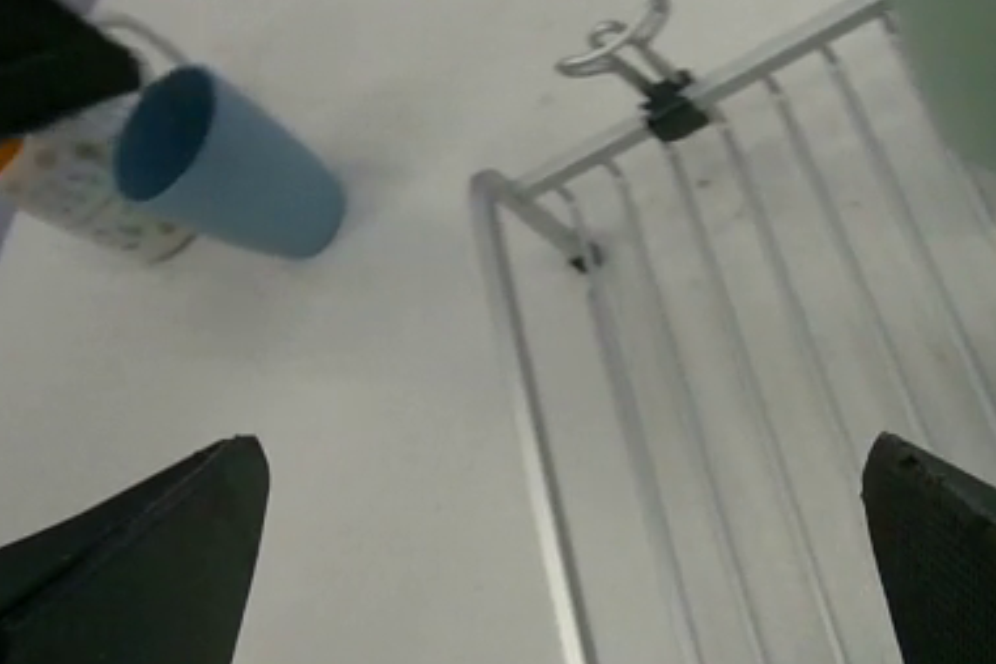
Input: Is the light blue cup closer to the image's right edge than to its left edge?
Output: no
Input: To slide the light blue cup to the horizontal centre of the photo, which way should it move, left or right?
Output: right
